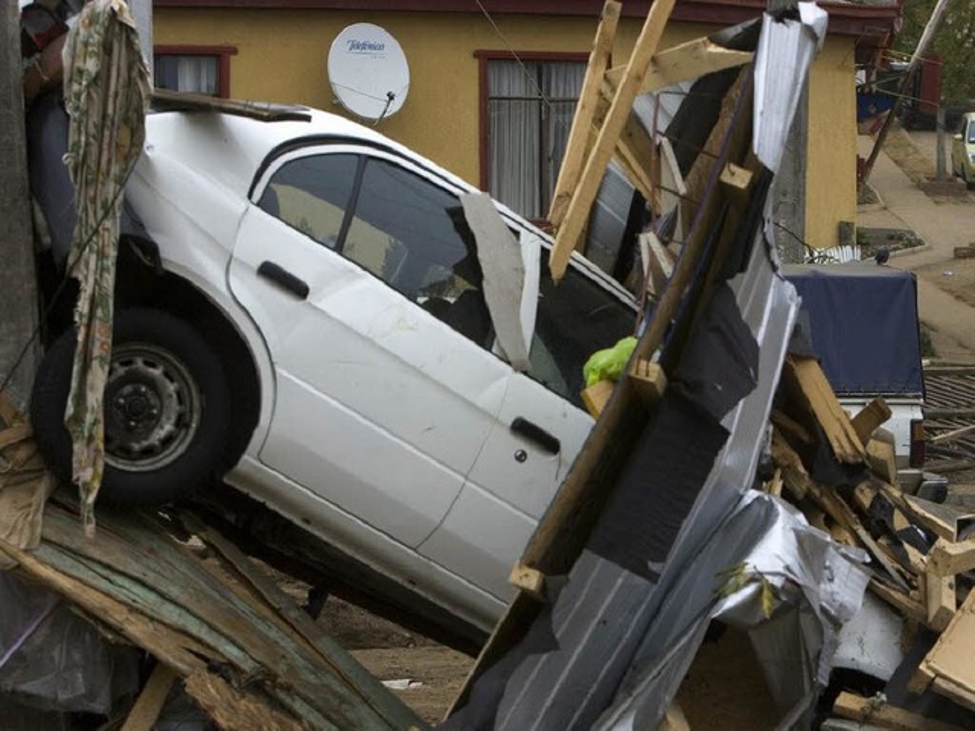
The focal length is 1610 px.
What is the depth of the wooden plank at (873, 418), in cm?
716.8
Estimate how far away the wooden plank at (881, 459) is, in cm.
713.7
